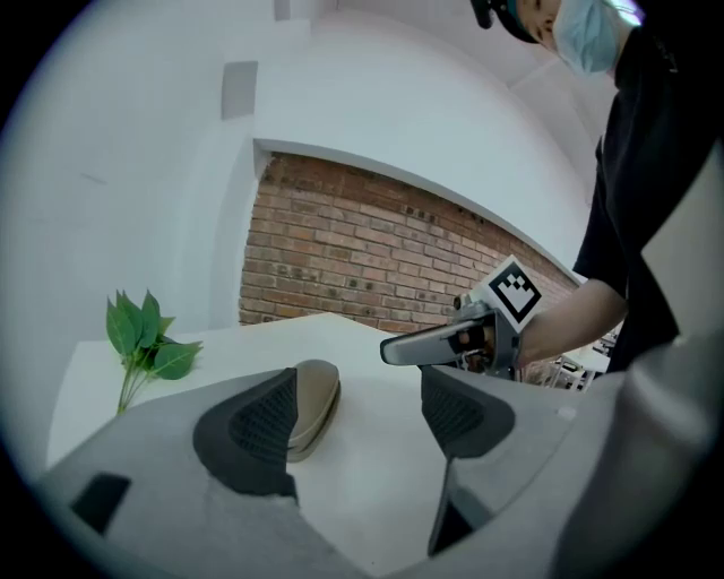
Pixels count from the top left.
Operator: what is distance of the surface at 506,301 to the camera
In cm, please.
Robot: It's about 14.0 centimetres away.
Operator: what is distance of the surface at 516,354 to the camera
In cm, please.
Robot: It's about 12.3 centimetres away.
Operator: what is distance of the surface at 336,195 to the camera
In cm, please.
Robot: It's about 71.9 centimetres away.
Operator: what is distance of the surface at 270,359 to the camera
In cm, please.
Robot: It's about 31.4 centimetres away.
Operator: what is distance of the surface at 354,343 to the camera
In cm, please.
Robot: It's about 49.2 centimetres away.
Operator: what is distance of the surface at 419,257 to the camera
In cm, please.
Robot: It's about 83.8 centimetres away.
